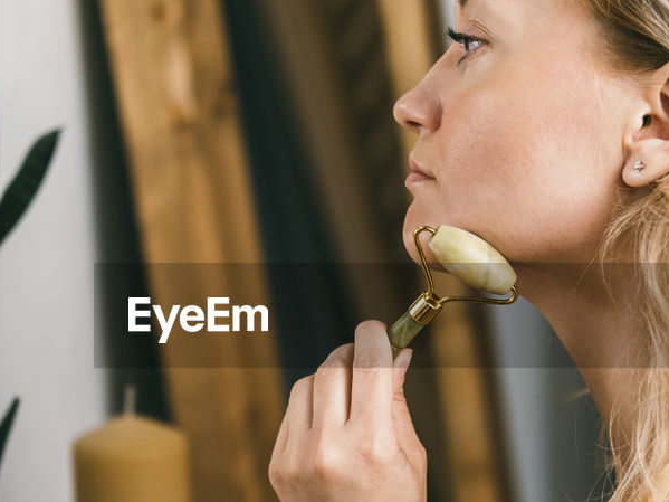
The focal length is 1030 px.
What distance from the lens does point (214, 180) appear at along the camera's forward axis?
111cm

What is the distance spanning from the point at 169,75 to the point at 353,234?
0.27m

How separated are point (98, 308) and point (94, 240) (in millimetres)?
74

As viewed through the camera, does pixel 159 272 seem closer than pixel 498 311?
Yes

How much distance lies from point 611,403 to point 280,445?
21 centimetres

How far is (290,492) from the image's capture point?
62cm

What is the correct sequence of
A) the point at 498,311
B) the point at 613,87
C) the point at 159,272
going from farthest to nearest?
the point at 498,311
the point at 159,272
the point at 613,87

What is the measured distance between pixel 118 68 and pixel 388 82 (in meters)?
0.31

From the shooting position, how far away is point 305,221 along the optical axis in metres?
1.18

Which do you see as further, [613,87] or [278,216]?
[278,216]

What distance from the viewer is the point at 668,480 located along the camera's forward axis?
53 centimetres

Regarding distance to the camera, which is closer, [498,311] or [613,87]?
[613,87]

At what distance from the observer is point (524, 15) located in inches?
23.9

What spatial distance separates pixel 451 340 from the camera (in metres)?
1.24

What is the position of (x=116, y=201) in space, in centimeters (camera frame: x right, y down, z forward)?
(-24, -5, 112)

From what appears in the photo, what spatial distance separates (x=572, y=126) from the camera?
59 centimetres

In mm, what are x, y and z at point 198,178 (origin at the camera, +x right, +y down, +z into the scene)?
(-145, -76, 1096)

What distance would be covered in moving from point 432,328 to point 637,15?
27.5 inches

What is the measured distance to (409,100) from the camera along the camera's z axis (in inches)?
25.1

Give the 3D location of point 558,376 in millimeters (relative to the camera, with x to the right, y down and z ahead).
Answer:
(293, 164, 1347)

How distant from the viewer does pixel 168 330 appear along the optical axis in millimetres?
1125

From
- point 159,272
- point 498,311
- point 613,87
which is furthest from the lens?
point 498,311

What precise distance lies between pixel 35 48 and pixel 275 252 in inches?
13.2
